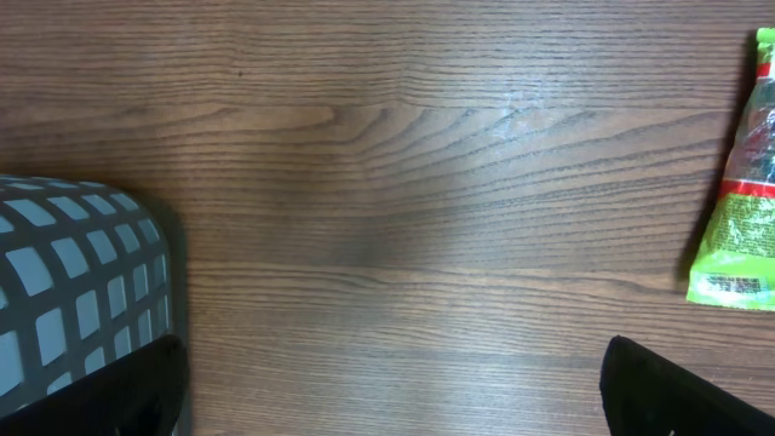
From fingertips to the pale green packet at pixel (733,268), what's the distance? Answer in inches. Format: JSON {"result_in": 11.6}
